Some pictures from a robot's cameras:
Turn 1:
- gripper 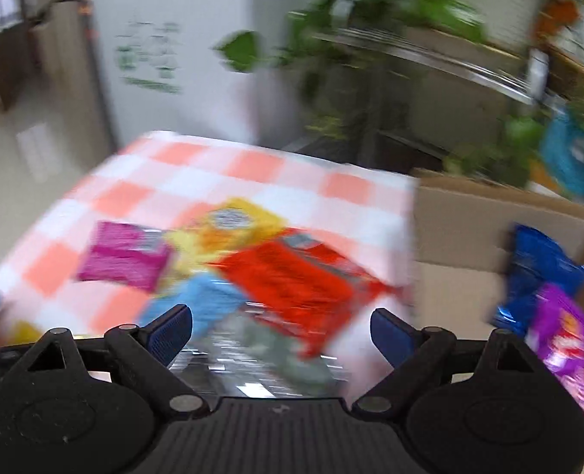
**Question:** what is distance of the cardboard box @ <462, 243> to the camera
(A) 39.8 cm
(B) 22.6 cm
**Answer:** B

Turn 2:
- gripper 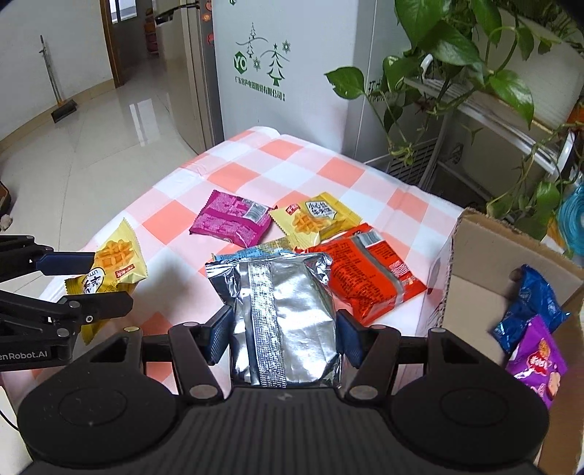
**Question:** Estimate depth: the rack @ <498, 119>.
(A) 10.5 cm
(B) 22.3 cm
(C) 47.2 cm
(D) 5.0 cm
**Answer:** B

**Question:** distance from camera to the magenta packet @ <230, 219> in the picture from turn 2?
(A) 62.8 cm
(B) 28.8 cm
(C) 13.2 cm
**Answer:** B

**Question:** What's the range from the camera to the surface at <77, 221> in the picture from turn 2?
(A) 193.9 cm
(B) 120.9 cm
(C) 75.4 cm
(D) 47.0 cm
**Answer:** C

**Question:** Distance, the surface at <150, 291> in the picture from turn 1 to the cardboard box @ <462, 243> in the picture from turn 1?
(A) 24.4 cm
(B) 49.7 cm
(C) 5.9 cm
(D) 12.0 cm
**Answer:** A

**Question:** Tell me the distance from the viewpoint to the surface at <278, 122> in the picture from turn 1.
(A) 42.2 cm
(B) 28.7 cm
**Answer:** A

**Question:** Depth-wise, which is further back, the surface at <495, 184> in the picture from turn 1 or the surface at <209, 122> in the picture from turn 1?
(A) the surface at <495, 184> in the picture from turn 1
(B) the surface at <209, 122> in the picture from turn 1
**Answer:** B

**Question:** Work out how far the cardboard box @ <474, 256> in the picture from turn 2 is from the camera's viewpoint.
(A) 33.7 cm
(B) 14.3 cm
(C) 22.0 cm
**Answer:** C

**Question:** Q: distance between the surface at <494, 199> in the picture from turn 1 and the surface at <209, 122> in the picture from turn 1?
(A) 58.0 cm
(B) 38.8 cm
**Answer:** B

